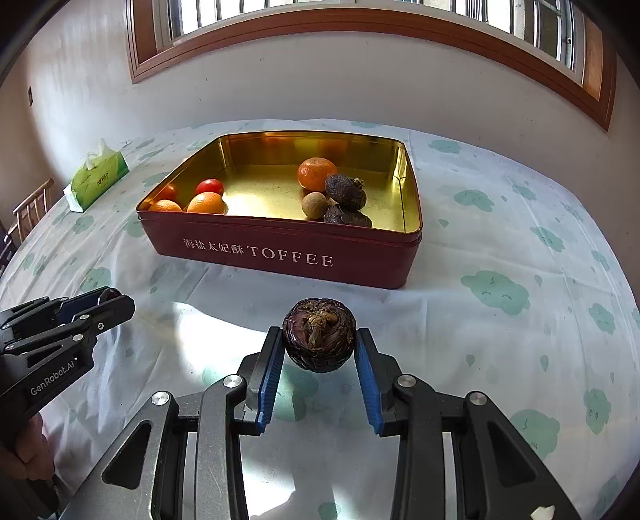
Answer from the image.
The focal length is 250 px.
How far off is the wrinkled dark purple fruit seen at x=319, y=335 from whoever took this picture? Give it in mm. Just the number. 106
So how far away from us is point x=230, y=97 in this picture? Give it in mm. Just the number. 544
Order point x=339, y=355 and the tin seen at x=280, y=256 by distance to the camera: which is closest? point x=339, y=355
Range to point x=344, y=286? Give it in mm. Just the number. 176
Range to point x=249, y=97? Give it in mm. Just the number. 538
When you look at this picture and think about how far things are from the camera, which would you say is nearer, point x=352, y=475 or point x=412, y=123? point x=352, y=475
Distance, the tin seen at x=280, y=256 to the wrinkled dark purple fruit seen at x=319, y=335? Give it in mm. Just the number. 78
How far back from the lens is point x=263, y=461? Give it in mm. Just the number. 100
